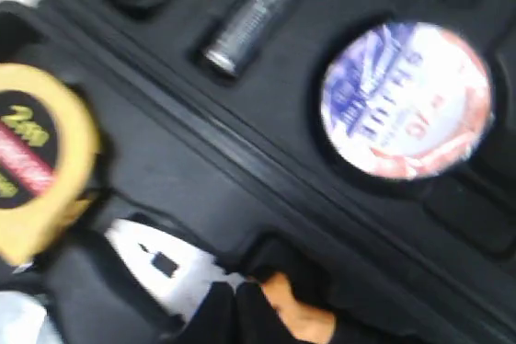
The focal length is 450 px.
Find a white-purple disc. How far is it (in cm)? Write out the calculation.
Pixel: (406, 97)
Edge pixels: (406, 23), (406, 179)
Apparent size = 179 - 23 = 156 px
True size ~ 5.0 cm
Depth = focal length * true size / apparent size = 450 * 5.0 / 156 = 14.4 cm
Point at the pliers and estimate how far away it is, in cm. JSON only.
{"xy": [204, 277], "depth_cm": 15.9}
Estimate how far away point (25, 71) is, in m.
0.16
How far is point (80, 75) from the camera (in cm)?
15.9
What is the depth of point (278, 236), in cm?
15.1
